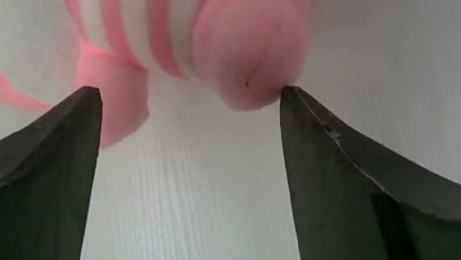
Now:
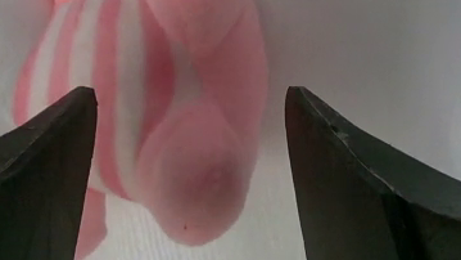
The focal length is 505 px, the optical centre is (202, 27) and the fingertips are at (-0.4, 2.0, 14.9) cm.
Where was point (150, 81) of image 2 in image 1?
out of view
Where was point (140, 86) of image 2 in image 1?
out of view
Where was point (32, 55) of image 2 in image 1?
out of view
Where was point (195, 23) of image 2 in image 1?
out of view
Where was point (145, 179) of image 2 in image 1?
[202, 46]
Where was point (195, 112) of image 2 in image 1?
out of view
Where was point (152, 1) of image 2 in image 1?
out of view
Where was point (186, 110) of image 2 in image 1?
out of view
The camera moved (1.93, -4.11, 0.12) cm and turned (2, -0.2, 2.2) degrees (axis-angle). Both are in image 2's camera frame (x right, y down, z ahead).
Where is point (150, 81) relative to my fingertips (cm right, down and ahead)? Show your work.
Same point in image 1: out of view, so can't triangulate
Depth by eye ≈ 15.8 cm
Right of the camera = (x - centre x) * depth / focal length = (150 - 202) * 15.8 / 505 = -1.6 cm
Down from the camera = (y - centre y) * depth / focal length = (81 - 27) * 15.8 / 505 = 1.7 cm
From the fingertips = (right, down, depth) - fingertips = (-1.6, 1.7, 15.8) - (-0.4, 2.0, 14.9) = (-1.2, -0.3, 0.9) cm
Is that point where the fingertips would close? maybe
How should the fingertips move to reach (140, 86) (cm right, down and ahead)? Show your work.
Same point in image 1: out of view, so can't triangulate
Depth by eye ≈ 15.8 cm
Right of the camera = (x - centre x) * depth / focal length = (140 - 202) * 15.8 / 505 = -1.9 cm
Down from the camera = (y - centre y) * depth / focal length = (86 - 27) * 15.8 / 505 = 1.8 cm
From the fingertips = (right, down, depth) - fingertips = (-1.9, 1.8, 15.8) - (-0.4, 2.0, 14.9) = (-1.5, -0.2, 0.9) cm
Is that point where the fingertips would close? maybe
